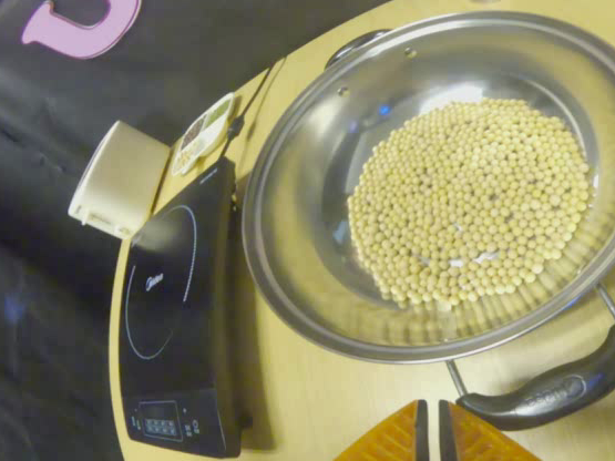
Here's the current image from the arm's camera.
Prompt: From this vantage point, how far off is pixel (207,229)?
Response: ~38.8cm

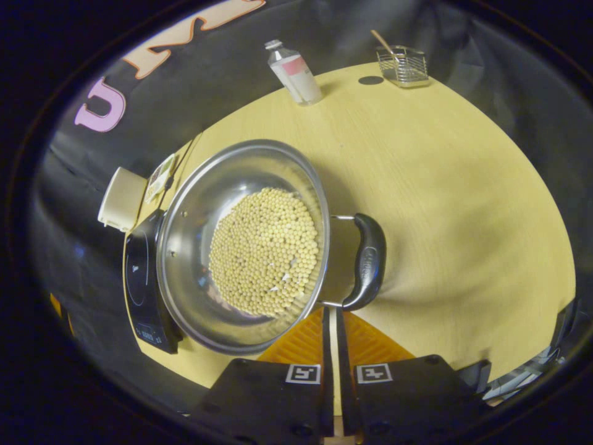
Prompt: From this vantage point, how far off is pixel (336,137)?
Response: ~29.6cm

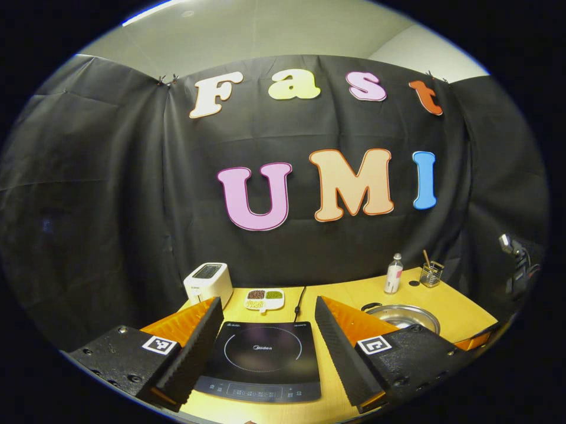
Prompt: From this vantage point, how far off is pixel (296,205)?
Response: ~78.7cm

